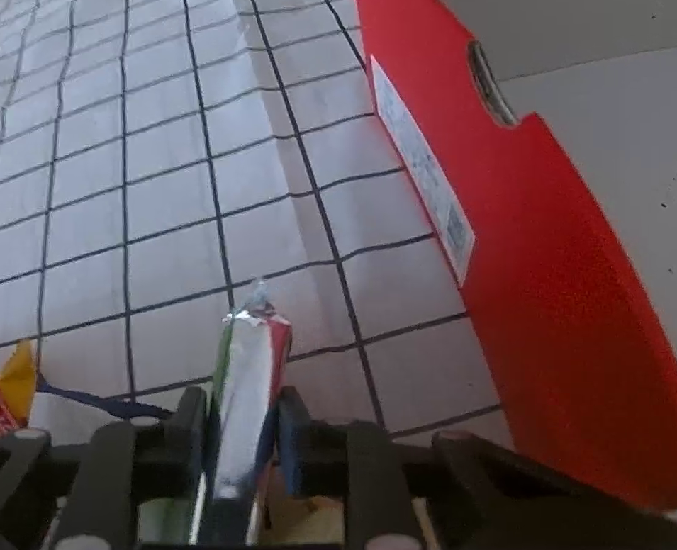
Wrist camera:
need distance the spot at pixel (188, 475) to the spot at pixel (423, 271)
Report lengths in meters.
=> Estimated: 0.143 meters.
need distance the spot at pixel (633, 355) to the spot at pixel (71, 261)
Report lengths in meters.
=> Estimated: 0.237 meters.
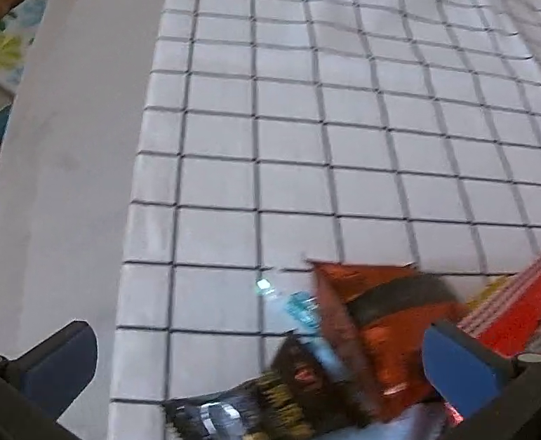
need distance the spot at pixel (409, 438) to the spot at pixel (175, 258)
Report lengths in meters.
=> Estimated: 0.153 meters.
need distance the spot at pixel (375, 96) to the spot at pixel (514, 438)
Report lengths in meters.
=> Estimated: 0.337 meters.
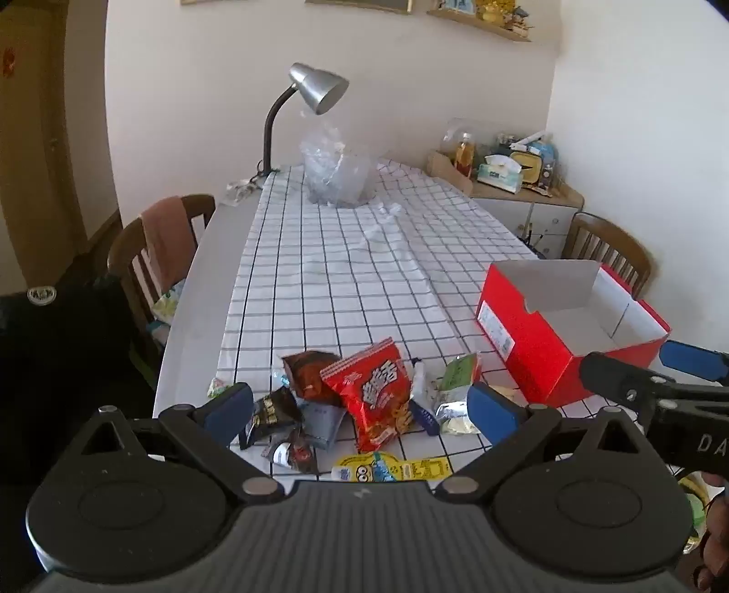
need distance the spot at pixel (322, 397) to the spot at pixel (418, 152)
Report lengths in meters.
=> Estimated: 1.176 meters.
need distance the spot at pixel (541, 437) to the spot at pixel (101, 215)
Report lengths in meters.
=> Estimated: 3.241 meters.
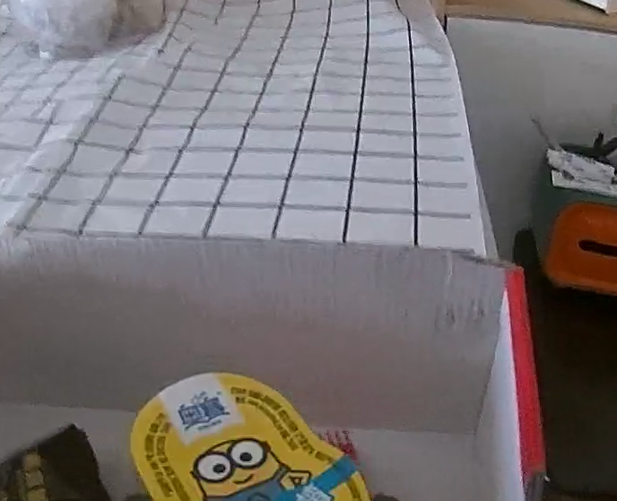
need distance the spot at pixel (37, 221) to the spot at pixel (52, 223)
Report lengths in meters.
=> Estimated: 0.014 meters.
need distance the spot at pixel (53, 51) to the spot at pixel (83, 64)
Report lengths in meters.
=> Estimated: 0.062 meters.
